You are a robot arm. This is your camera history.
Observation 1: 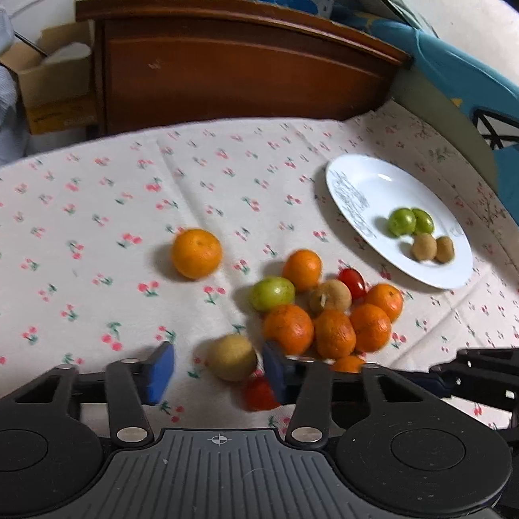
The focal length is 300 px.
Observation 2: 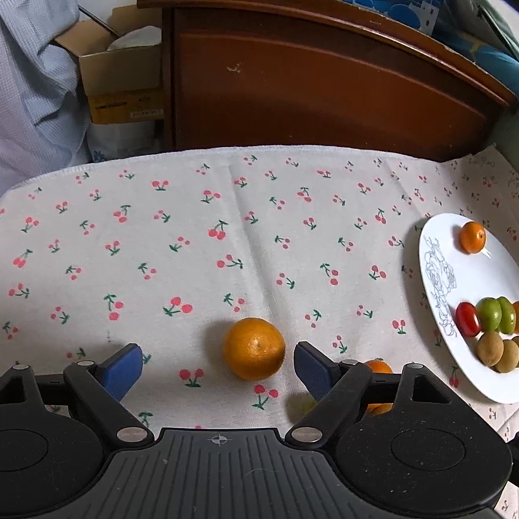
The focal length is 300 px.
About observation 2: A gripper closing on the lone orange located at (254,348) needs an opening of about 34 millimeters.
